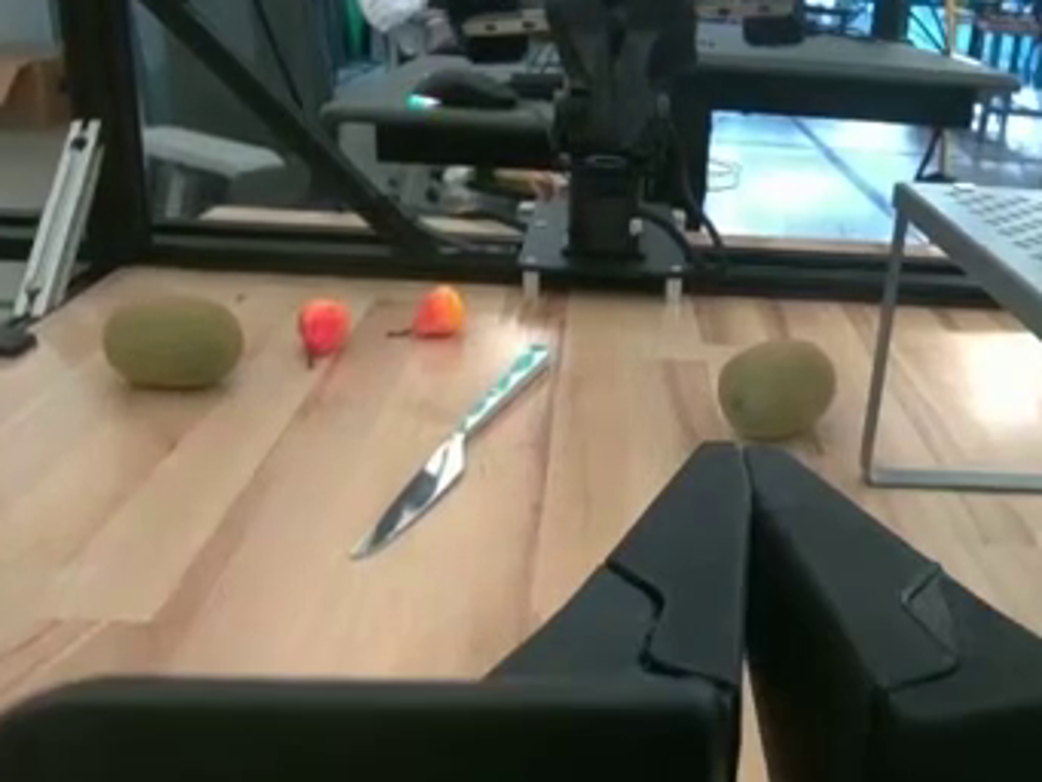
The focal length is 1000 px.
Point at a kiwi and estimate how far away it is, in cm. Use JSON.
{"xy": [780, 380], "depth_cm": 53.1}
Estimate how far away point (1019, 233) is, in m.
0.38
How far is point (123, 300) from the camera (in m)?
0.68
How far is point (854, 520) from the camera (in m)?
0.08
